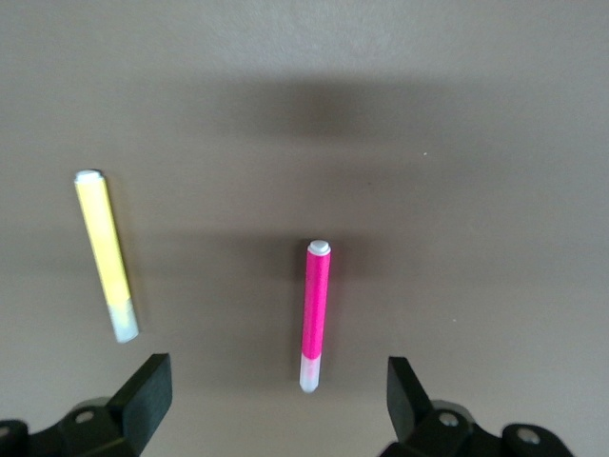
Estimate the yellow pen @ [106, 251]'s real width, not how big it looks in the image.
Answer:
1.8 centimeters.
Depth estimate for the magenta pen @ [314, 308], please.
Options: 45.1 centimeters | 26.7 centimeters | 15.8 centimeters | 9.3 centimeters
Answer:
26.7 centimeters
